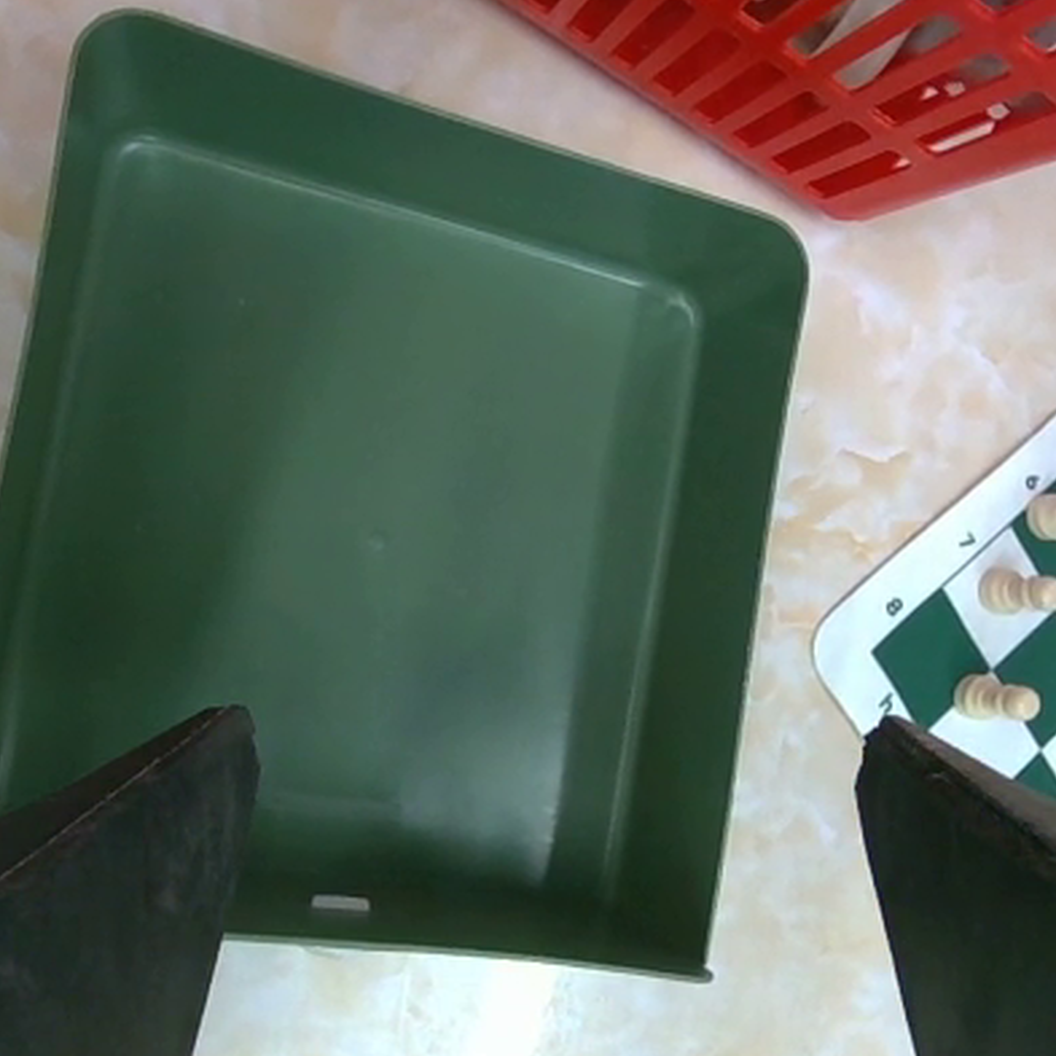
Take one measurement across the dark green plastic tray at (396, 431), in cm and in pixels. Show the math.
Actual size ≈ 19.9 cm
Edges: (308, 939), (465, 124)
Size in the image = sqrt((465 - 308)^2 + (939 - 124)^2) = 830 px
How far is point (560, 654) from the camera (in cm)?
31.8
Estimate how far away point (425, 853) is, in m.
0.30
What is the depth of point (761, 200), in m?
0.34
